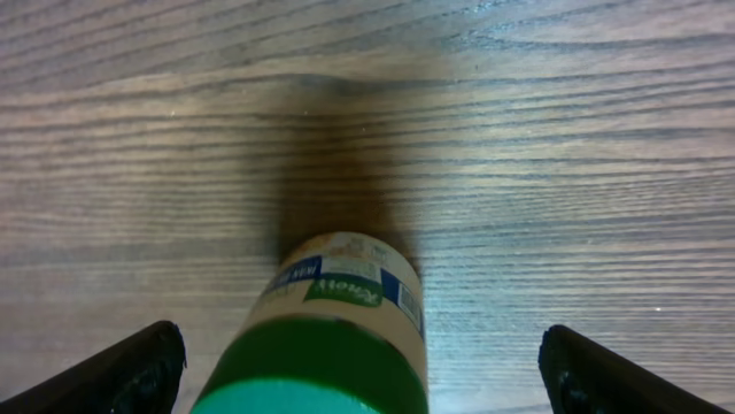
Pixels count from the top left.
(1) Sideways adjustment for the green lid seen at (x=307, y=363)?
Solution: Left by 1.3 centimeters.
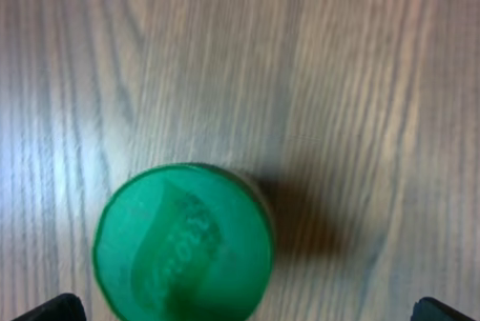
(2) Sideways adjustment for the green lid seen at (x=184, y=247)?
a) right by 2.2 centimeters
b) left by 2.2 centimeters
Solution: b) left by 2.2 centimeters
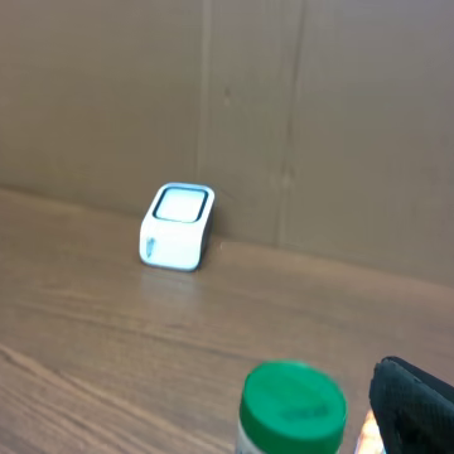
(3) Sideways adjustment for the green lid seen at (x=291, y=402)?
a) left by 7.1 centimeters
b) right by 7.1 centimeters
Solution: b) right by 7.1 centimeters
